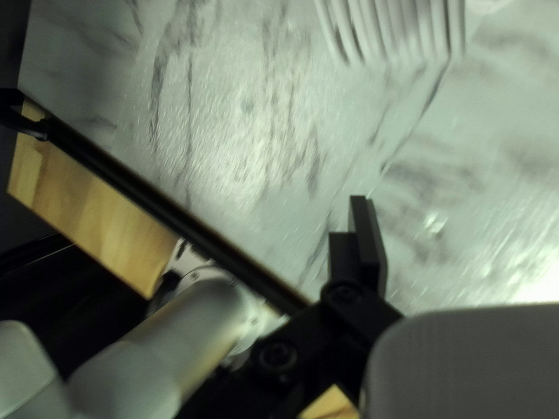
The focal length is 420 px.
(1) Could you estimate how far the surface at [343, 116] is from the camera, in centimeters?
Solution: 42.4 cm
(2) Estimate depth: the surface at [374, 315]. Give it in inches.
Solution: 3.9 in
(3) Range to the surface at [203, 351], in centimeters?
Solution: 45.1 cm
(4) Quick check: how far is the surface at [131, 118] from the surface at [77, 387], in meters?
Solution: 0.313 m
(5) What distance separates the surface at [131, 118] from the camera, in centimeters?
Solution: 53.2 cm
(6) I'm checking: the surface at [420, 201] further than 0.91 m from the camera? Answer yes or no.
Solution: no
